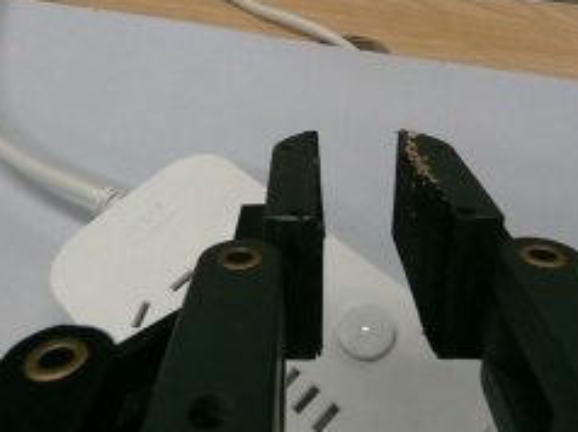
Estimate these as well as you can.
The round button @ (365, 331) lies at a distance from the white power strip @ (380, 401) of about 0.017 metres.
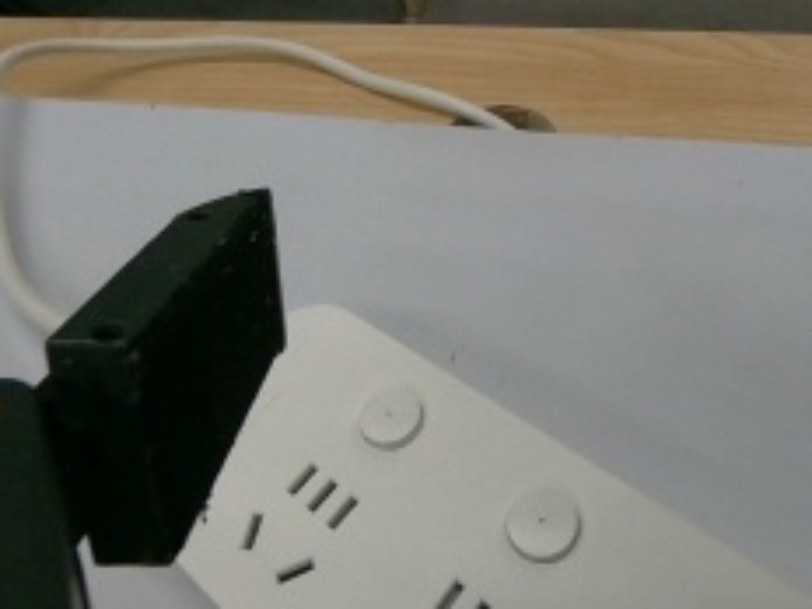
The round button @ (544, 512) lies at a distance from the white power strip @ (407, 523) of about 0.028 metres.
